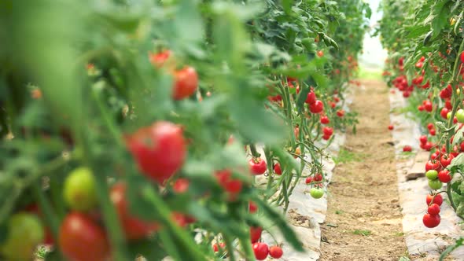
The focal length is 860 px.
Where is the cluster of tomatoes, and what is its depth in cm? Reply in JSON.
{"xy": [432, 211], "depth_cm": 335.5}
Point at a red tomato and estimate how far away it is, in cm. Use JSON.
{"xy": [158, 150], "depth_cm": 94.4}
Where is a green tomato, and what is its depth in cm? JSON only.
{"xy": [80, 189], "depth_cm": 97.1}
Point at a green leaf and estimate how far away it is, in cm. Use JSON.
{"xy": [256, 121], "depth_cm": 92.7}
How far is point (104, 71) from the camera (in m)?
1.219
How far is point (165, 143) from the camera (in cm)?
96.1
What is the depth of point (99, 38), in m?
0.986
